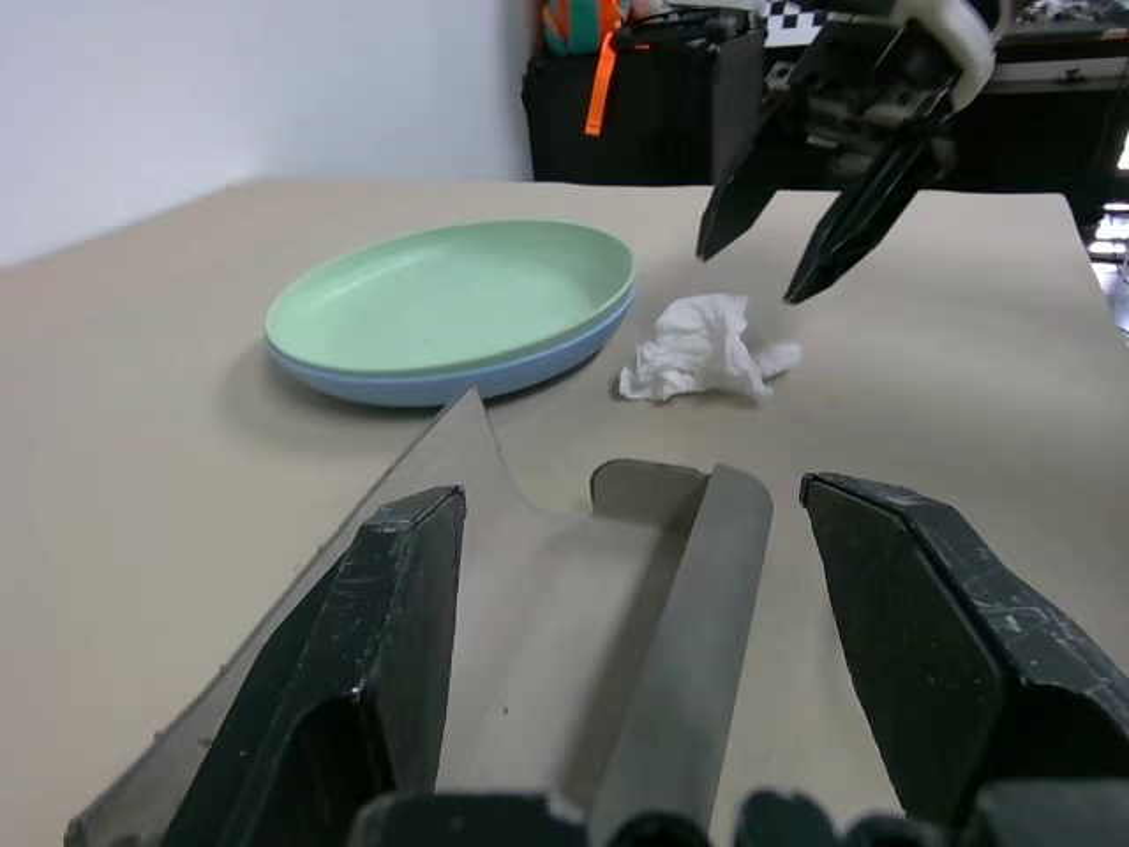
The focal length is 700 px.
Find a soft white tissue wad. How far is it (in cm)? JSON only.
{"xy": [695, 353], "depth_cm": 28.5}
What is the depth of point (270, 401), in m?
0.312
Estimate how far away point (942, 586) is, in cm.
6.7
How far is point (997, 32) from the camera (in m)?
0.234
